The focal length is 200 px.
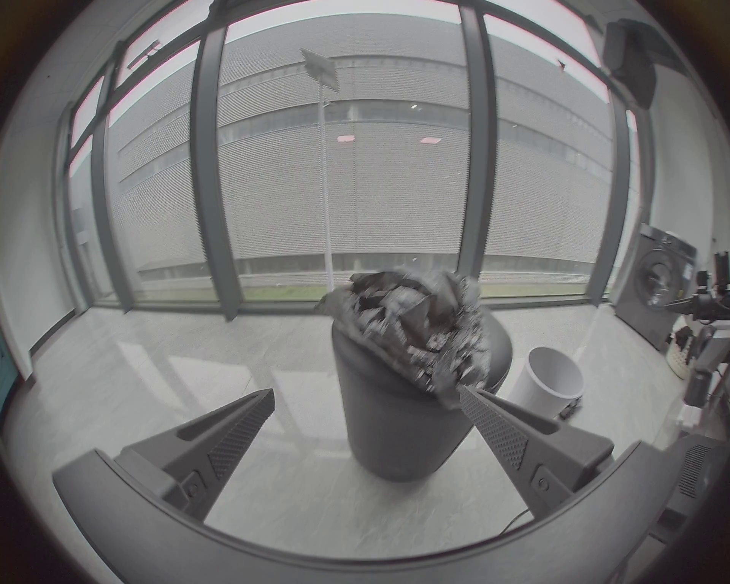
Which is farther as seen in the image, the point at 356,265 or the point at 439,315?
the point at 356,265

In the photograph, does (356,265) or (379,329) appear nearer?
(379,329)

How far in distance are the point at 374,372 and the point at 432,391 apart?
0.157 feet

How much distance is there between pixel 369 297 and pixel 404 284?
0.108 feet

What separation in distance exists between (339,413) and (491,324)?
36.1cm

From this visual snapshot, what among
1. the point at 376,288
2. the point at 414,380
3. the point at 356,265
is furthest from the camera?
the point at 356,265

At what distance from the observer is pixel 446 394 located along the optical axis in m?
0.120

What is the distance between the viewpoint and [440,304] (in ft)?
0.559

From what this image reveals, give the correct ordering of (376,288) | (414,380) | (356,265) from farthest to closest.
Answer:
(356,265), (376,288), (414,380)

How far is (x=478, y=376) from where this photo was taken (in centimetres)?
13.3

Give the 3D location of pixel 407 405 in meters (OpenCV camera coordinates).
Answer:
(0.032, 0.089, 0.140)

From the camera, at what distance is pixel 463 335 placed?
16.8 centimetres

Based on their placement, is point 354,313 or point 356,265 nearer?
point 354,313

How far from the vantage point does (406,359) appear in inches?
5.37

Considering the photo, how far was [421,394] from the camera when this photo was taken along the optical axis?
0.136 meters

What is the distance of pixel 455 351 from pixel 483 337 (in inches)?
1.97

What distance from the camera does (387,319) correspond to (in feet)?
0.478

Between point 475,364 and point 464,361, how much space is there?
0.011 meters

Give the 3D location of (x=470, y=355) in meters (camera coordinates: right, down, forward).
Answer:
(0.085, 0.053, 0.147)

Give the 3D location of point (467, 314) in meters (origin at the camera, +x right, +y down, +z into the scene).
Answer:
(0.113, 0.026, 0.205)

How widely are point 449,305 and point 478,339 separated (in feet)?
0.139

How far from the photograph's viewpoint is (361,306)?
175 mm

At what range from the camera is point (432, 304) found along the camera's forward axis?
0.540ft
